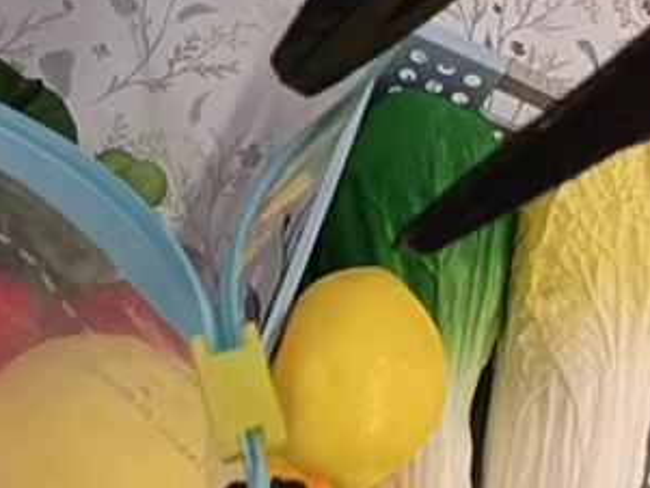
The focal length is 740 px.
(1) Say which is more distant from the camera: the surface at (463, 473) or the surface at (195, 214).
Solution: the surface at (195, 214)
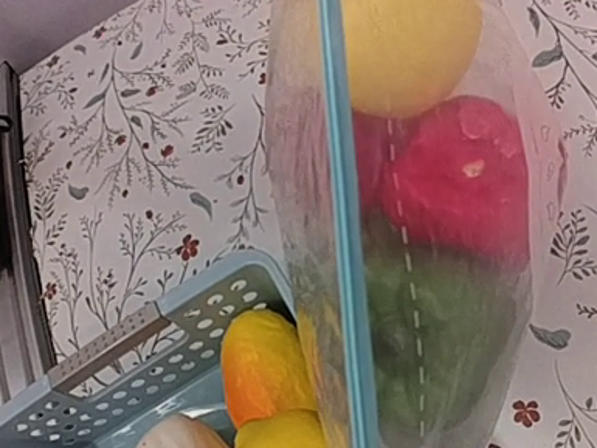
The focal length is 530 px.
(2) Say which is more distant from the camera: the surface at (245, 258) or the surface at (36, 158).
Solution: the surface at (36, 158)
